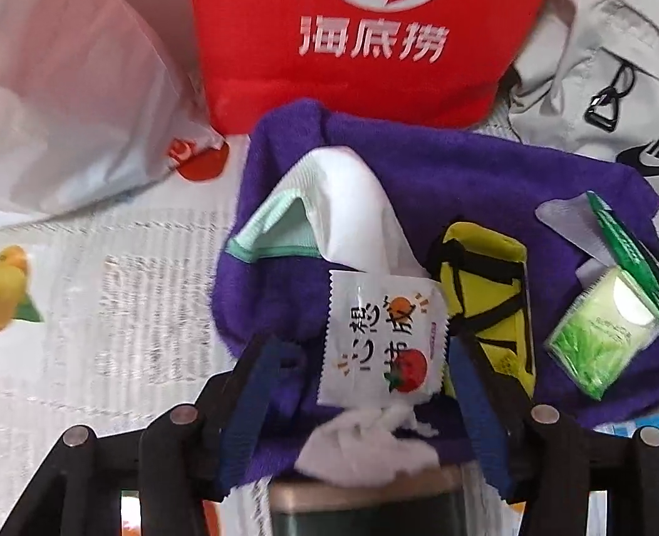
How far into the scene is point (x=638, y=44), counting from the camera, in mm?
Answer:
Approximately 192 mm.
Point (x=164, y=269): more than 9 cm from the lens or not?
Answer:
Yes.
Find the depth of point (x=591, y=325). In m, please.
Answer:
0.199 m or so.
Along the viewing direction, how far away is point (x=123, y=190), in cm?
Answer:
24.6 cm, roughly.
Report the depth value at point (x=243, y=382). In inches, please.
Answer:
It's roughly 3.6 in from the lens.
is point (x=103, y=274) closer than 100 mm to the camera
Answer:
No.
